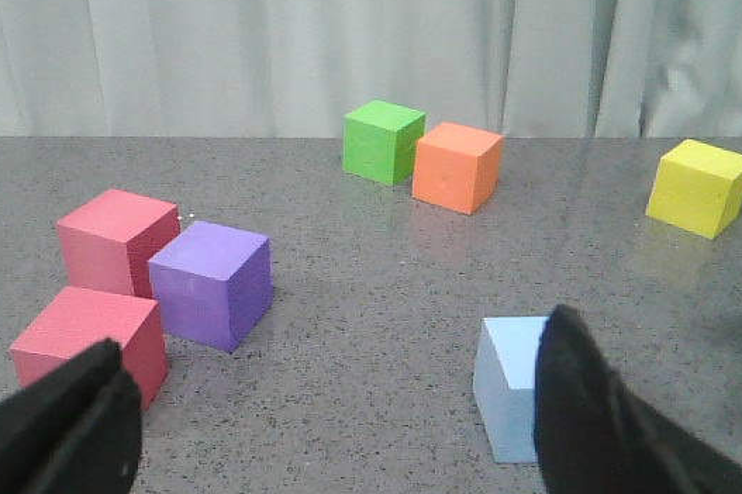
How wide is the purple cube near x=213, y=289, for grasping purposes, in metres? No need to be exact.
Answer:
0.09
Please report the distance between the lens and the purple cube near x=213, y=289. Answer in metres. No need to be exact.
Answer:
0.45
